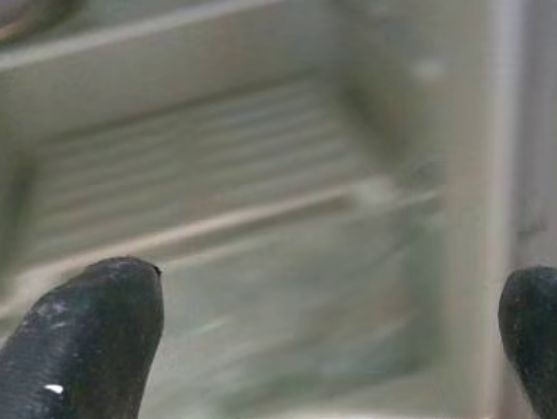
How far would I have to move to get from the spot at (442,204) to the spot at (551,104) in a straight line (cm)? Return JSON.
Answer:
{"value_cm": 17.2}
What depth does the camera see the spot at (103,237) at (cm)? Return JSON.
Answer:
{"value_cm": 47.1}
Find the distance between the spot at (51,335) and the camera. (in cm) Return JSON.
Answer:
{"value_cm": 6.8}
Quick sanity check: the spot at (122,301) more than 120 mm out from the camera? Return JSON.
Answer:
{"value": false}
